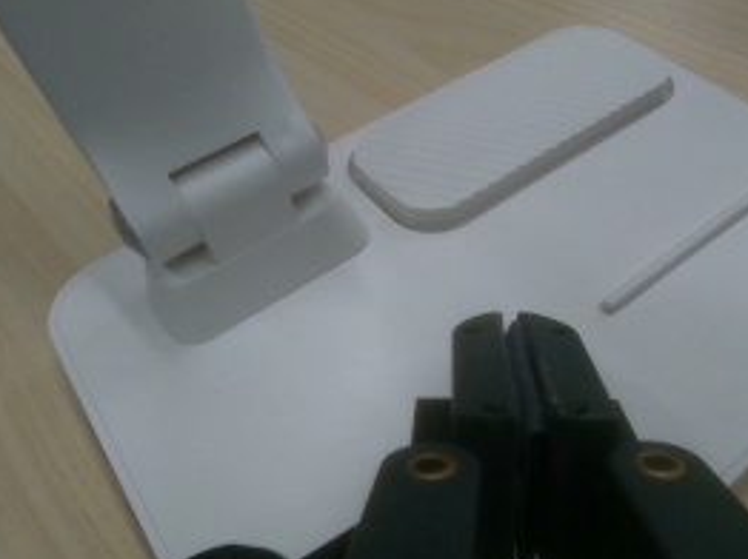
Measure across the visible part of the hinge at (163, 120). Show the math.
Actual size: about 3.6 cm
Edge pixels: (89, 162), (271, 60)
Size in pixels = sqrt((271 - 89)^2 + (162 - 60)^2) = 209 px
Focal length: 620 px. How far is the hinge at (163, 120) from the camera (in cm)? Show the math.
Distance from the camera = focal length * actual size / size in pixels = 620 * 3.6 / 209 = 10.7 cm
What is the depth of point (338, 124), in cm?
19.6
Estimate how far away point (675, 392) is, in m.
0.115
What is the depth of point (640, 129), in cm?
15.7
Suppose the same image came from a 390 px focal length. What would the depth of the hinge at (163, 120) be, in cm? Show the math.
Distance from the camera = focal length * actual size / size in pixels = 390 * 3.6 / 209 = 6.7 cm
